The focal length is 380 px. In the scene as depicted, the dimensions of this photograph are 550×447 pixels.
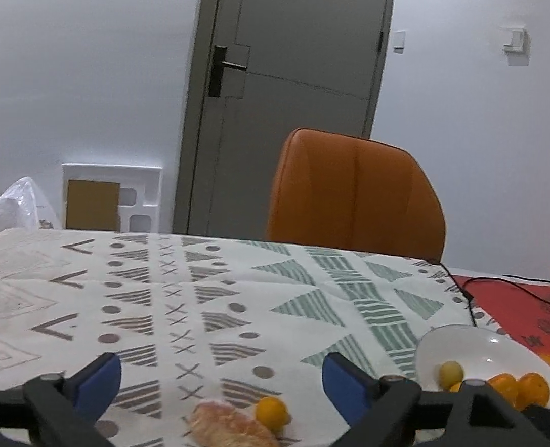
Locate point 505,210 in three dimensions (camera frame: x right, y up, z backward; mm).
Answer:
(711, 59, -1002)

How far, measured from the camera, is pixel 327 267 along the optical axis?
0.512m

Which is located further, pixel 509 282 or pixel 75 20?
pixel 75 20

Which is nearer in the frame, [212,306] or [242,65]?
[212,306]

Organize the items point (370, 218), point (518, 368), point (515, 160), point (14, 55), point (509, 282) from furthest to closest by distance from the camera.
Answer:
point (14, 55), point (515, 160), point (370, 218), point (509, 282), point (518, 368)

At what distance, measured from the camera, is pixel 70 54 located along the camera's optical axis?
4.398 feet

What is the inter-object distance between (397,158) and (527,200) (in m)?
0.442

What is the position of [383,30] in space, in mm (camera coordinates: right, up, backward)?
(559, 960, -1642)

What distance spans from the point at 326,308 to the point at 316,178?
0.424 meters

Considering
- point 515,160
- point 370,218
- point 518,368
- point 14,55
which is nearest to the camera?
point 518,368

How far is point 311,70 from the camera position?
5.391 ft

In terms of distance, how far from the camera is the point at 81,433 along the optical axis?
2.37 inches

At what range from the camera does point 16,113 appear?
1.349m

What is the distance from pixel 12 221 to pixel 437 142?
67.93 inches

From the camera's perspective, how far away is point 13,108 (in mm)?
1336

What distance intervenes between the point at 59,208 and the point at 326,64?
1405mm

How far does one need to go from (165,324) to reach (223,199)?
4.743 feet

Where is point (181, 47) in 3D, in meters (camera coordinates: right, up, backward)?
(-0.373, 0.771, -1.465)

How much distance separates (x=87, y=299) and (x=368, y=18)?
1801 millimetres

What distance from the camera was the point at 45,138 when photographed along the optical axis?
4.688 ft

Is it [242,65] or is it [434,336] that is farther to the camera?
[242,65]

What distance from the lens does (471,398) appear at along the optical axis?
81 mm

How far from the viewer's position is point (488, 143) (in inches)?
42.38
